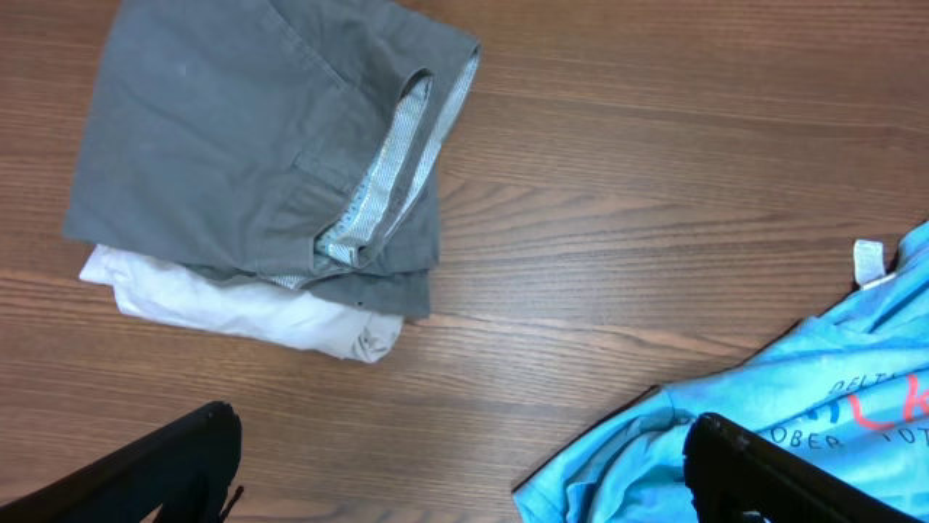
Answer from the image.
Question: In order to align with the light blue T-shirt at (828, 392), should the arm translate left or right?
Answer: right

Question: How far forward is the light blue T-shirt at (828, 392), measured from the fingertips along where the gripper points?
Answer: 0.238 m

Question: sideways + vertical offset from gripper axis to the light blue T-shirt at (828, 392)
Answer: 0.308 m to the right / 0.201 m down

